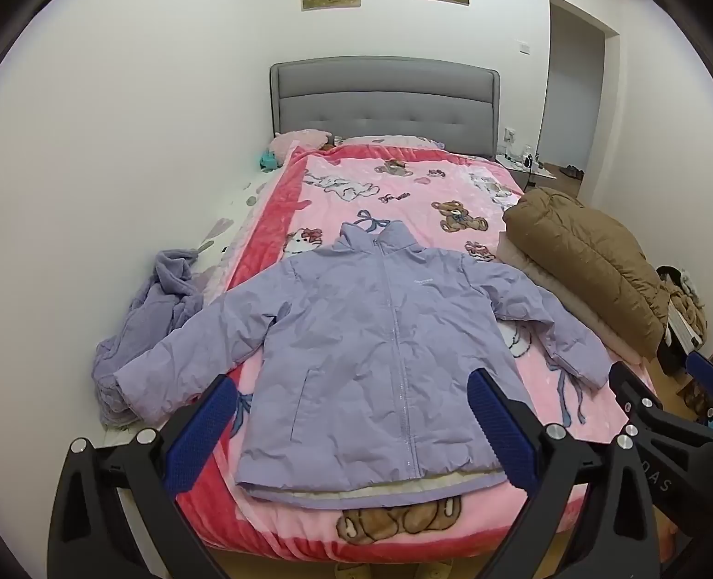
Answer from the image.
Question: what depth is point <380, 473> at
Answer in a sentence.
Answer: Point <380, 473> lies at roughly 36.5cm from the camera.

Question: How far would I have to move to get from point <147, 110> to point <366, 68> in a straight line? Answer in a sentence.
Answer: The direct distance between point <147, 110> and point <366, 68> works out to 145.8cm.

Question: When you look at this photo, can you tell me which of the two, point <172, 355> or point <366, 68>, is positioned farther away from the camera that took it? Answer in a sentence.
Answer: Between point <366, 68> and point <172, 355>, the one that lies farther from the camera is point <366, 68>.

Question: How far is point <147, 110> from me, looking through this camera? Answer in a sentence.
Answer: The distance between the lens and point <147, 110> is 52.7cm.

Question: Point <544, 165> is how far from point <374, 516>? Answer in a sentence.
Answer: The 3D distance between point <374, 516> and point <544, 165> comes to 432.0cm.

